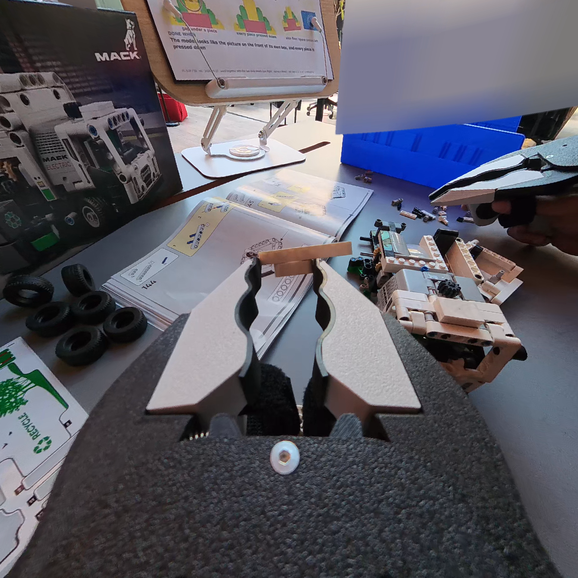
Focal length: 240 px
Now determine: the surface at x=194, y=385 or the surface at x=192, y=128, which is farther from the camera?
Answer:
The surface at x=192, y=128.
Work out how far the surface at x=3, y=368 is from the camera's viewpoint.
Answer:
~18.1 cm.
Compute the depth of the surface at x=213, y=72 in camera coordinates.
Answer:
~32.3 cm.
Please compute the straight-line distance between the surface at x=223, y=45 and the surface at x=3, y=368.
Answer:
~43.2 cm.
